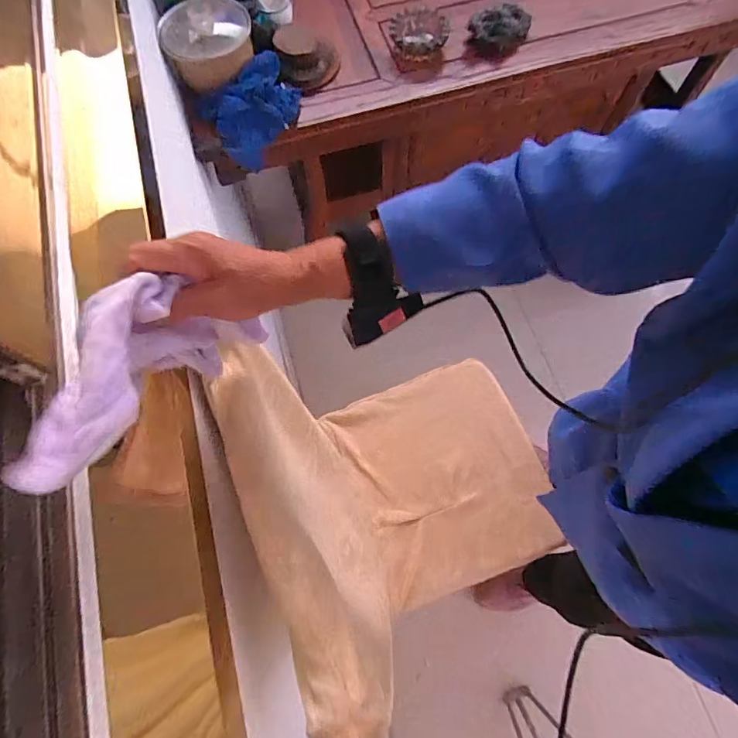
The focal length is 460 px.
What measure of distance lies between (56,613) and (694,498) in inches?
19.21

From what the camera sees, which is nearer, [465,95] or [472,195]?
[472,195]

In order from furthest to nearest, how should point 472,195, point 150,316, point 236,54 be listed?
point 236,54 → point 472,195 → point 150,316

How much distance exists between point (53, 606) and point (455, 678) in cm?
99.0

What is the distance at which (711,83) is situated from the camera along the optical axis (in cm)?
120.2

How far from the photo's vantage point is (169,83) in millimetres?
782

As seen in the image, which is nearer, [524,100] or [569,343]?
[524,100]

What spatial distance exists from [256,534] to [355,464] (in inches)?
20.23

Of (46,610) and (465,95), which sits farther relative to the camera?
(465,95)

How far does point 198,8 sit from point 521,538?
1.122 meters

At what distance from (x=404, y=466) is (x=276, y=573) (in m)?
0.551

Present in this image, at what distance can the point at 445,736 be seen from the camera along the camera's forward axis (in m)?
0.979

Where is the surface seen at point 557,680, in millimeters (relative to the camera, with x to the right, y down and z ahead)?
(448, 740, 1084)

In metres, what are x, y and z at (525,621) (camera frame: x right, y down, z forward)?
(0.406, 0.655, 1.183)

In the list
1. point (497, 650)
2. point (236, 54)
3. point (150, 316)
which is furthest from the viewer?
point (497, 650)

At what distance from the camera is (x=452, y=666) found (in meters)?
1.099

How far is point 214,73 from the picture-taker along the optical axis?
0.822 m

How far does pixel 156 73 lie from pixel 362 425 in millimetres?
723

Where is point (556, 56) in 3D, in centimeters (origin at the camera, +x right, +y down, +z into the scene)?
(36.7, -61.0, 89.1)

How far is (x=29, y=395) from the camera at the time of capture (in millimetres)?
380

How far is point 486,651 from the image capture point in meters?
1.132

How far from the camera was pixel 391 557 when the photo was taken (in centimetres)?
84.3

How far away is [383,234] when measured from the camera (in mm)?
368
